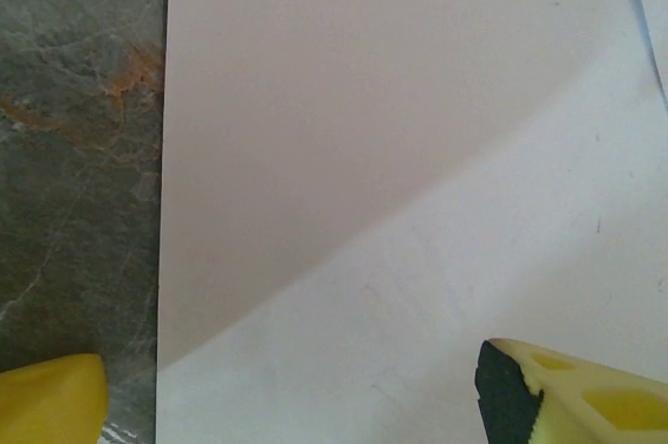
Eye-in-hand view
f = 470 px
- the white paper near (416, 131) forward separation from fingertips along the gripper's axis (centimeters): 4.3
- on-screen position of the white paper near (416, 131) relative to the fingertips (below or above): above
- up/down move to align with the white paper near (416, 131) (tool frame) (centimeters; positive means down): -3.5
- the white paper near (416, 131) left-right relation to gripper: right
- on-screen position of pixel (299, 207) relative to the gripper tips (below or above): above
